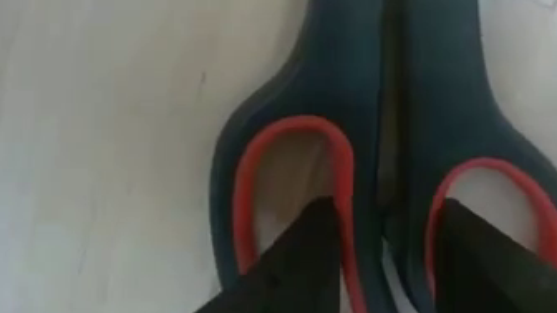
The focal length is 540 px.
closer to camera: the surface at column 115, row 125 or the surface at column 254, row 302?
The surface at column 254, row 302 is the nearer one.
Could you estimate how far the surface at column 332, row 252 is from the camera?
Depth: 82 millimeters.
How far does the surface at column 143, row 305 sit from the surface at column 549, row 250?
It comes to 83 millimeters.
Measure the surface at column 410, row 254 to the surface at column 254, row 302, straight line.
My estimate is 43 millimeters.
the depth at the surface at column 143, row 305?
Estimated at 115 millimeters.
Quick one: depth of the surface at column 549, row 250?
About 103 millimeters.
